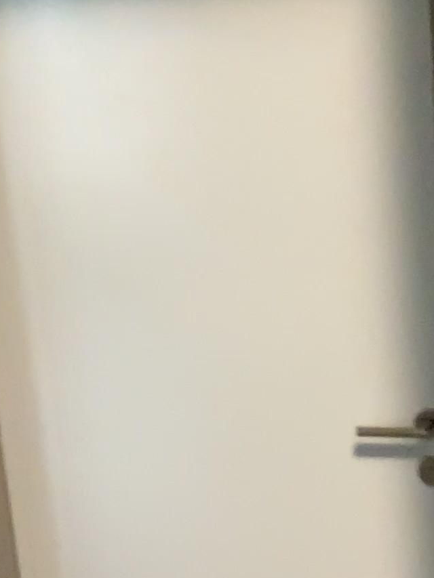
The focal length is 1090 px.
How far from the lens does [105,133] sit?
1942mm

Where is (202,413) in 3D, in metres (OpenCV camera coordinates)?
(-0.03, 0.23, 1.99)

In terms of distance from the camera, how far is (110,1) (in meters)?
1.89

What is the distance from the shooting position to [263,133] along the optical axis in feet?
6.02

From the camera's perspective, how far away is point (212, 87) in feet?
6.07

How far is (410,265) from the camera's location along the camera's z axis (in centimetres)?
179

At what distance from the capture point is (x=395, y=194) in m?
1.78

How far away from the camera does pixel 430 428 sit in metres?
1.84

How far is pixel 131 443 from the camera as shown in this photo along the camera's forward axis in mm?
2063

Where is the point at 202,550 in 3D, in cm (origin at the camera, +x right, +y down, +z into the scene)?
(-3, 49, 206)

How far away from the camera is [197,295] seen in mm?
1945
